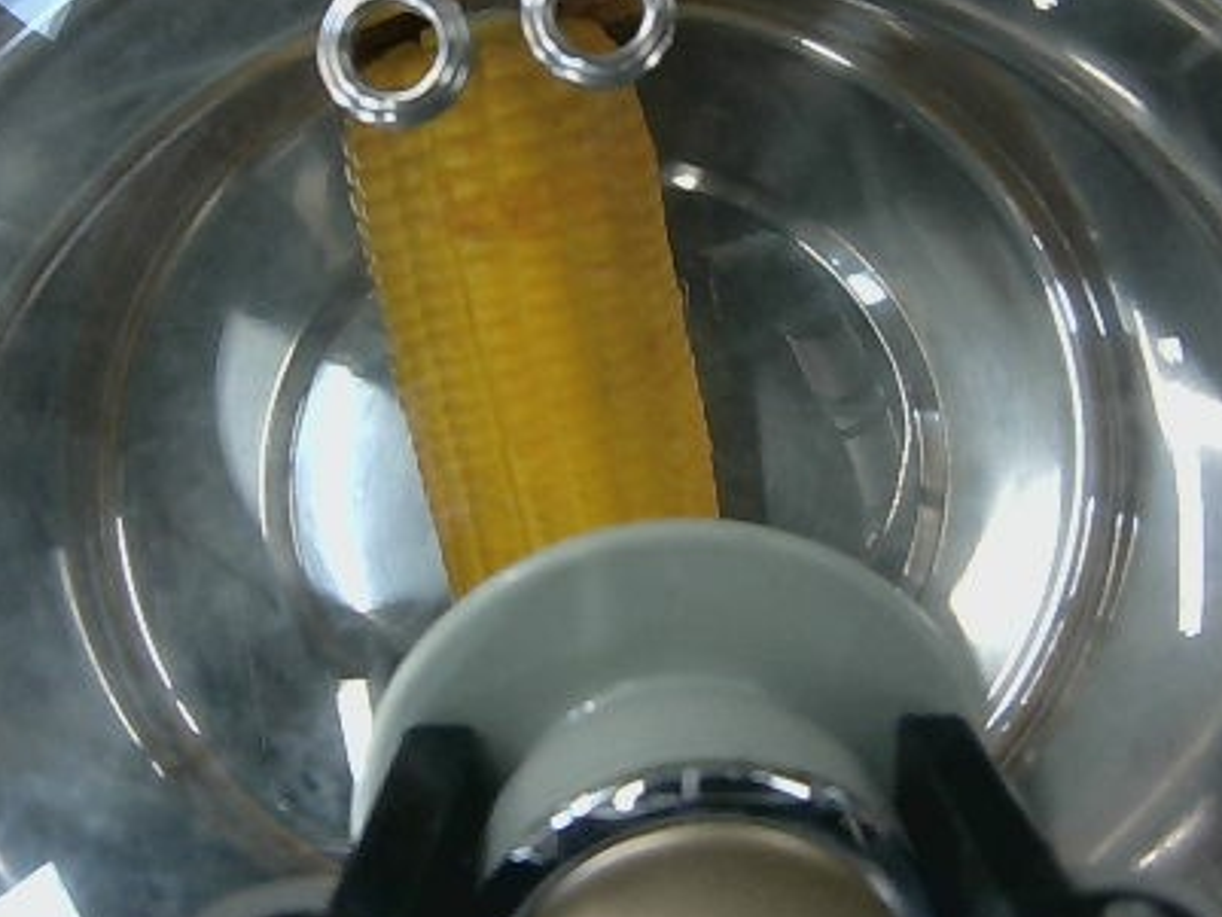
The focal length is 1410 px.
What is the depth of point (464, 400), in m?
0.225
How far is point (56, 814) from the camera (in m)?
0.217
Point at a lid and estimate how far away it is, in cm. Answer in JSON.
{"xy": [1055, 153], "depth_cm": 22.5}
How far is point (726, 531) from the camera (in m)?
0.149
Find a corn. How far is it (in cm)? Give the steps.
Pixel: (522, 336)
Endpoints: (385, 330), (675, 259)
Apparent span = √((675 − 385)² + (330 − 259)²) = 299 px
Real span ≈ 4.9 cm
Depth = focal length × real span / apparent span = 1410 × 4.9 / 299 = 23.1 cm
